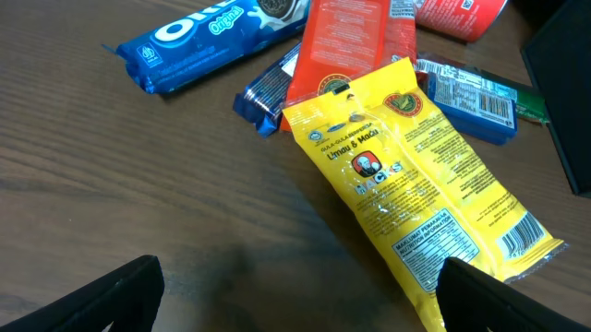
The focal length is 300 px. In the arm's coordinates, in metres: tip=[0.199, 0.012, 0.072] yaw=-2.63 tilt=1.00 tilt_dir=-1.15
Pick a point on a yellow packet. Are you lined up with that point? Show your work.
Yellow packet: at (436, 210)
Going straight down, the gripper lands at: (272, 302)
Gap right in the picture ~ 0.092 m
Gap up in the picture ~ 0.049 m
Picture right, in the arm's axes = (cos(yaw), sin(yaw)) = (cos(-2.63), sin(-2.63)) = (-0.872, -0.490)
Picture up, in the arm's axes = (-sin(yaw), cos(yaw)) = (0.490, -0.872)
Move = gap right * picture right + gap up * picture up = 0.092 * (-0.872, -0.490) + 0.049 * (0.490, -0.872) = (-0.056, -0.088) m
New position = tip + move = (0.199, 0.012) + (-0.056, -0.088) = (0.143, -0.076) m
Distance to move = sqrt((-0.056)**2 + (-0.088)**2) = 0.104 m
Lined up (within 0.02 m)? 0.104 >= 0.02, so no
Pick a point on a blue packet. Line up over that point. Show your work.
Blue packet: at (175, 53)
Going straight down, the gripper lands at: (272, 302)
Gap right in the picture ~ -0.077 m
Gap up in the picture ~ 0.150 m
Picture right, in the arm's axes = (cos(yaw), sin(yaw)) = (cos(-2.63), sin(-2.63)) = (-0.872, -0.490)
Picture up, in the arm's axes = (-sin(yaw), cos(yaw)) = (0.490, -0.872)
Move = gap right * picture right + gap up * picture up = -0.077 * (-0.872, -0.490) + 0.150 * (0.490, -0.872) = (0.141, -0.093) m
New position = tip + move = (0.199, 0.012) + (0.141, -0.093) = (0.340, -0.081) m
Distance to move = sqrt(0.141**2 + (-0.093)**2) = 0.169 m
Lined up before moving (within 0.02 m)? 0.169 >= 0.02, so no
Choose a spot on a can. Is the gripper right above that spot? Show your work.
Can: at (458, 17)
Going straight down, the gripper lands at: (272, 302)
Gap right in the picture ~ 0.156 m
Gap up in the picture ~ 0.241 m
Picture right, in the arm's axes = (cos(yaw), sin(yaw)) = (cos(-2.63), sin(-2.63)) = (-0.872, -0.490)
Picture up, in the arm's axes = (-sin(yaw), cos(yaw)) = (0.490, -0.872)
Move = gap right * picture right + gap up * picture up = 0.156 * (-0.872, -0.490) + 0.241 * (0.490, -0.872) = (-0.018, -0.287) m
New position = tip + move = (0.199, 0.012) + (-0.018, -0.287) = (0.181, -0.275) m
Distance to move = sqrt((-0.018)**2 + (-0.287)**2) = 0.288 m
Lined up (within 0.02 m)? 0.288 >= 0.02, so no
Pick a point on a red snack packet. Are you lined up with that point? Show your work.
Red snack packet: at (360, 35)
Going straight down, the gripper lands at: (272, 302)
Gap right in the picture ~ 0.053 m
Gap up in the picture ~ 0.185 m
Picture right, in the arm's axes = (cos(yaw), sin(yaw)) = (cos(-2.63), sin(-2.63)) = (-0.872, -0.490)
Picture up, in the arm's axes = (-sin(yaw), cos(yaw)) = (0.490, -0.872)
Move = gap right * picture right + gap up * picture up = 0.053 * (-0.872, -0.490) + 0.185 * (0.490, -0.872) = (0.044, -0.187) m
New position = tip + move = (0.199, 0.012) + (0.044, -0.187) = (0.243, -0.175) m
Distance to move = sqrt(0.044**2 + (-0.187)**2) = 0.192 m
Lined up (within 0.02 m)? 0.192 >= 0.02, so no
